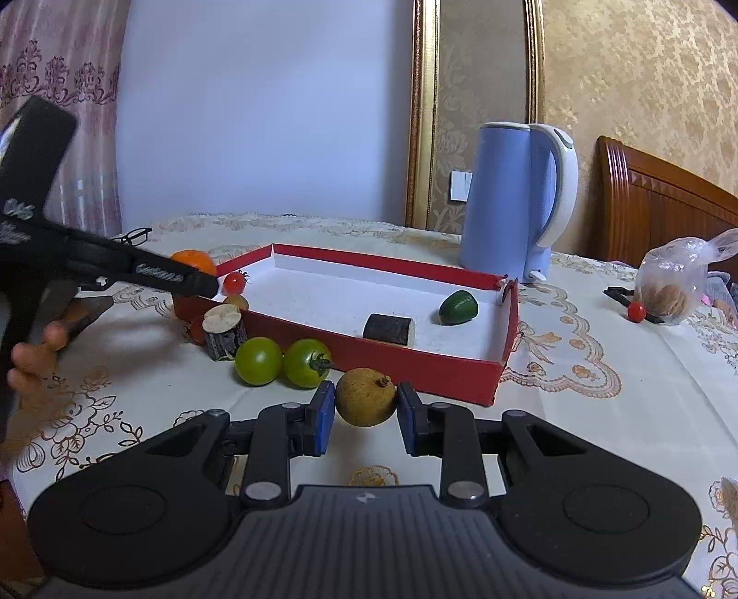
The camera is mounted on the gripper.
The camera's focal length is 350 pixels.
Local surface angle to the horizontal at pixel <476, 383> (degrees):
89
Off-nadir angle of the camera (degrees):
67
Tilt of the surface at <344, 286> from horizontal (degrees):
2
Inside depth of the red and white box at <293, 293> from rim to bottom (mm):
32
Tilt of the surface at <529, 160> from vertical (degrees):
5
